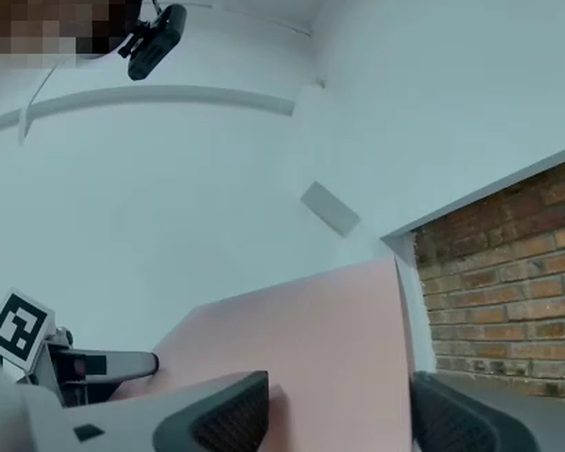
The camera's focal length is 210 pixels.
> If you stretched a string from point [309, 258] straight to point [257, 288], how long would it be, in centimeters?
roughly 22.6 centimeters
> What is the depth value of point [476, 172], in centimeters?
roughly 38.1 centimeters
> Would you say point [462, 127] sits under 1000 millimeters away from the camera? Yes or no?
yes
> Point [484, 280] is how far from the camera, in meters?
roughly 0.434 meters
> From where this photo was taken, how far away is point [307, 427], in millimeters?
roughly 63 millimeters
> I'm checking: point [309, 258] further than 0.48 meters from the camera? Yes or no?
yes
